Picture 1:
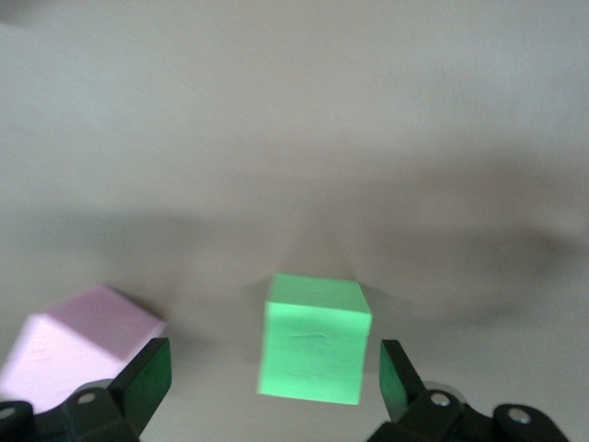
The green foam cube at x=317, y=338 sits 0.210 meters from the camera.
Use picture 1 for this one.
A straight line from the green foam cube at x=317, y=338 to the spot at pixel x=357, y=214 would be 0.092 meters long.
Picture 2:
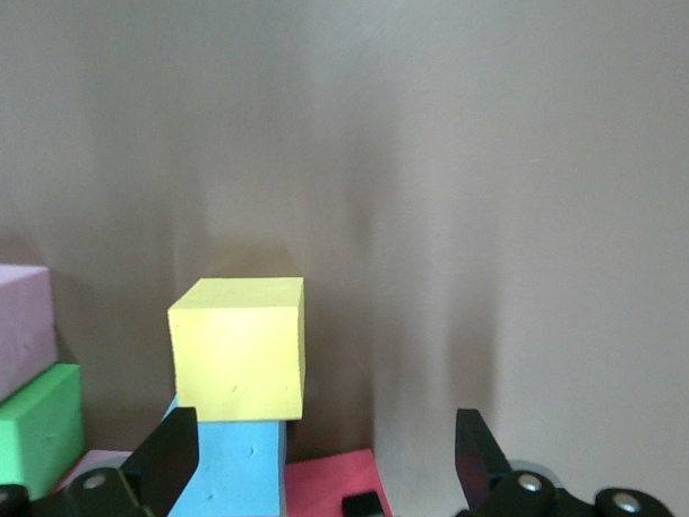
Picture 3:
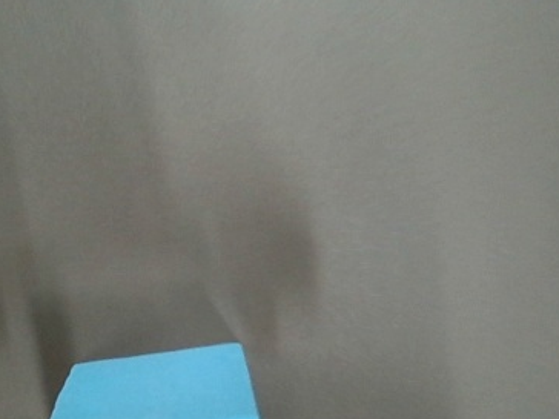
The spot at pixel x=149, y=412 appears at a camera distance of 0.152 meters.
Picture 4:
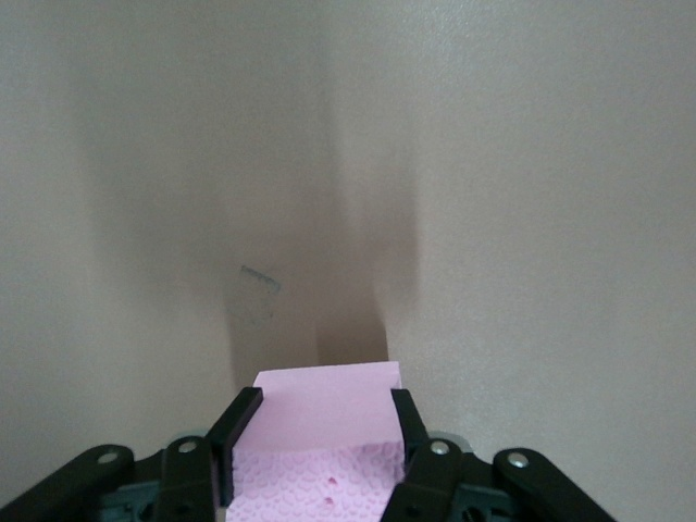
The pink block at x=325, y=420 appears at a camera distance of 0.131 meters.
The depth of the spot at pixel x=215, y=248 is 0.192 meters.
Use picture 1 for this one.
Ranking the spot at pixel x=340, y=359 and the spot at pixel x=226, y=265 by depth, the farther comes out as the spot at pixel x=226, y=265.
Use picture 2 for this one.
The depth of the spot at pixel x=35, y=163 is 0.247 meters.
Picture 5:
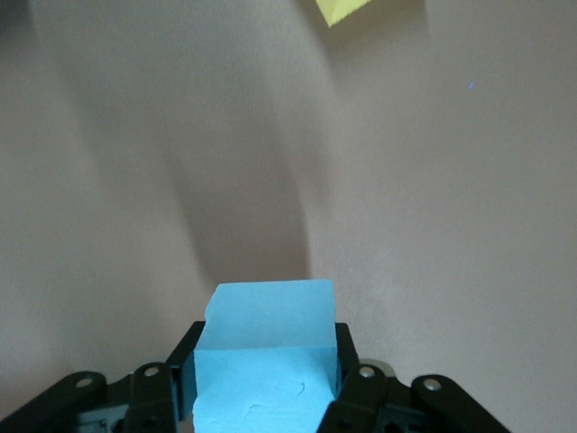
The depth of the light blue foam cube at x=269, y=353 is 0.128 meters.
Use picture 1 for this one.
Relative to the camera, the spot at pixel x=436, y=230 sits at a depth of 0.255 meters.
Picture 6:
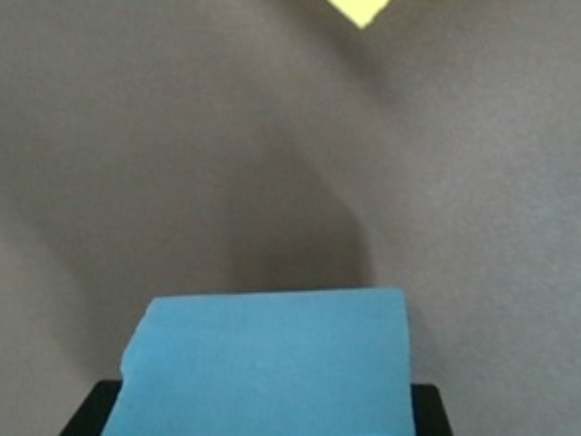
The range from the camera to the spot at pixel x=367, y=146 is 0.193 meters.
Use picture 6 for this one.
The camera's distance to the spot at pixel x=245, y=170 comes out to 0.197 meters.
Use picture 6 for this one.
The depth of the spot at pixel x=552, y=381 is 0.207 meters.
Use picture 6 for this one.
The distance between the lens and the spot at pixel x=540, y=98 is 0.186 meters.
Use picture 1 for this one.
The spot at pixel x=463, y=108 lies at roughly 0.241 meters from the camera.
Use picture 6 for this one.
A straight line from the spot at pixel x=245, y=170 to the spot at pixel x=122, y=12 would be 0.049 meters long.
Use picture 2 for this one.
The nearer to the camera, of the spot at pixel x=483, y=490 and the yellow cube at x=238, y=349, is the spot at pixel x=483, y=490.
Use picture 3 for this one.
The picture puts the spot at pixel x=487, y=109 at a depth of 0.209 meters.
